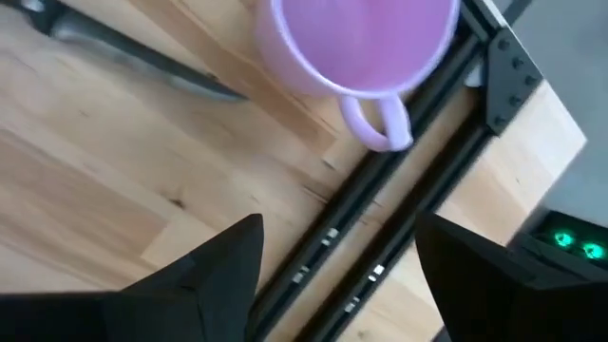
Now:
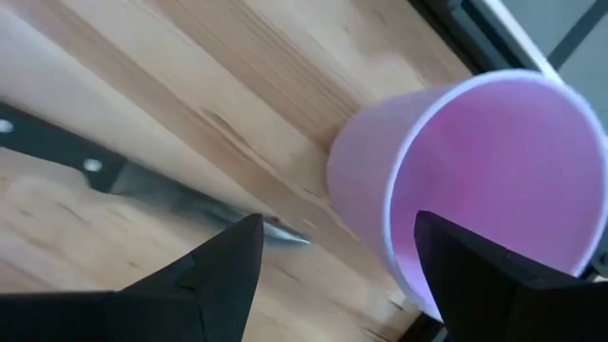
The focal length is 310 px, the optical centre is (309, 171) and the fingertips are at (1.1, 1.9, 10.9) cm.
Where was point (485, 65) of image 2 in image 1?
out of view
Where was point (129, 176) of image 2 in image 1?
[71, 21]
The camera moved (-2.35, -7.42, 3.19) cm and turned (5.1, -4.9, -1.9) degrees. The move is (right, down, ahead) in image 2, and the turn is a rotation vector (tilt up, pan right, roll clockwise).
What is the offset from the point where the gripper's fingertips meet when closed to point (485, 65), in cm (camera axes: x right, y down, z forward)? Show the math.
Match in image 1: out of view, so can't triangulate
Depth: about 18.3 cm
Right of the camera = (x - centre x) * depth / focal length = (485 - 309) * 18.3 / 310 = 10.4 cm
Down from the camera = (y - centre y) * depth / focal length = (65 - 171) * 18.3 / 310 = -6.3 cm
From the fingertips = (right, down, depth) - fingertips = (10.4, -6.3, 18.3) - (1.1, 1.9, 10.9) = (9.3, -8.2, 7.4) cm
Would the fingertips close on that exact spot? no
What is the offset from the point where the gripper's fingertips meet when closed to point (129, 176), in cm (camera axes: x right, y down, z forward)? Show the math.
Match in image 1: (71, 21)
Lens distortion: small
Corrected for the turn = (71, 21) rotated by (-5.1, 4.9, 1.9) degrees = (122, 54)
Shift in y = 54 - 176 = -122 px
Pixels from centre = 54 - 171 = -117 px
Depth = (focal length * move down - pixels from centre * move ahead) / shift = (310 * (-7.42) - (-117) * 3.19) / (-122) = (-2300.2 - (-373.23)) / (-122) = -1926.97 / (-122) = 15.8 cm
Right of the camera = (x - centre x) * depth / focal length = (129 - 309) * 15.8 / 310 = -9.2 cm
Down from the camera = (y - centre y) * depth / focal length = (176 - 171) * 15.8 / 310 = 0.3 cm
From the fingertips = (right, down, depth) - fingertips = (-9.2, 0.3, 15.8) - (1.1, 1.9, 10.9) = (-10.3, -1.6, 4.9) cm
Would the fingertips close on that exact spot? no
